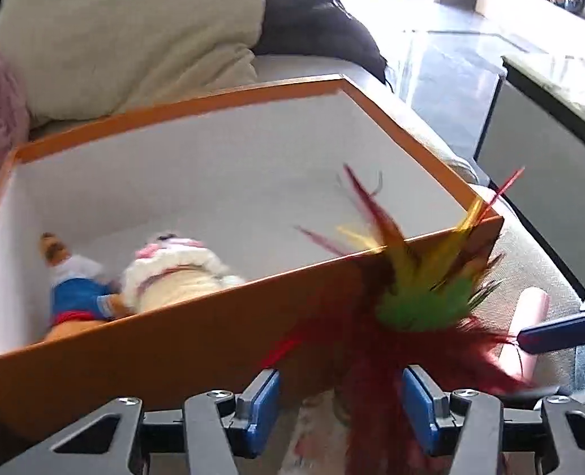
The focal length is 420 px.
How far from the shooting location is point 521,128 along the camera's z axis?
0.78 m

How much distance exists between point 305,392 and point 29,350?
0.531 ft

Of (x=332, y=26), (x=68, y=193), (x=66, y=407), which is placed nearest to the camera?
(x=66, y=407)

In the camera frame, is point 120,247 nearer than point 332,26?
Yes

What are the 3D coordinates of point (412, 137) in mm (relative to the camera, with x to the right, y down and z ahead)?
(81, -70, 280)

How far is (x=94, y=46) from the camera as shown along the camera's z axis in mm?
469

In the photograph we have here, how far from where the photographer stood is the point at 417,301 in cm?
20.3

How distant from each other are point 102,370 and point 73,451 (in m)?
0.11

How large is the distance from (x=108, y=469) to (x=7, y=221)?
250 millimetres

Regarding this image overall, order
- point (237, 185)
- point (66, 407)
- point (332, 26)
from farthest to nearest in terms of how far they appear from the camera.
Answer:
point (332, 26) > point (237, 185) > point (66, 407)

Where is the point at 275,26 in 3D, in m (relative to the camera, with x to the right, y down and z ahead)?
(-0.036, -0.339, 0.625)

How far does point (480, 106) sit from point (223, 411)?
1.56m

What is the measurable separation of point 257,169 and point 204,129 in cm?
6.2

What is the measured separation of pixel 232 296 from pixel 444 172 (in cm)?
15.7

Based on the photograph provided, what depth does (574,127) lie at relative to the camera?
2.091 feet

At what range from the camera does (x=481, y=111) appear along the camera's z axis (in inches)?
53.47

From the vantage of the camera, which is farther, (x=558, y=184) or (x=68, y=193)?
(x=558, y=184)

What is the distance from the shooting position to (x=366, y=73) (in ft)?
2.09

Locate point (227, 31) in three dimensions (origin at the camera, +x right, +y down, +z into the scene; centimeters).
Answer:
(-9.4, -27.8, 52.2)

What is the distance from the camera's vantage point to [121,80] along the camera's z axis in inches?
18.95

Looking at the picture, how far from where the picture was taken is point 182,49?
0.50 m

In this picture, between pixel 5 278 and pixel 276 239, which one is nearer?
pixel 5 278

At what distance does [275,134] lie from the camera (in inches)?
14.24
